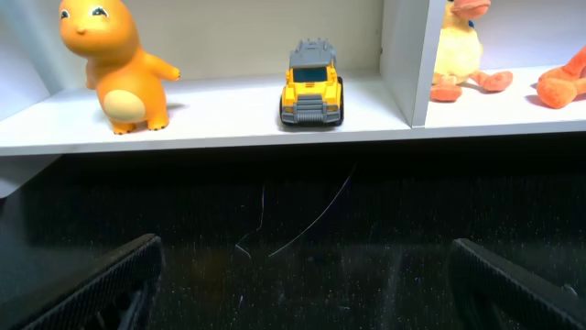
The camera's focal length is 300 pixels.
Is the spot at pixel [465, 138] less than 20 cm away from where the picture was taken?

Nope

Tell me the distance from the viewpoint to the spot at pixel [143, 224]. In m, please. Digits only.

0.345

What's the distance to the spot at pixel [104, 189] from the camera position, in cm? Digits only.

41.4

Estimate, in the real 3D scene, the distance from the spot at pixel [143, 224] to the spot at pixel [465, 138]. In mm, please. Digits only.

460

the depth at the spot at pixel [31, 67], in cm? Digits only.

45.3

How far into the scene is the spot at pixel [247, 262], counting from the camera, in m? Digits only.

0.286

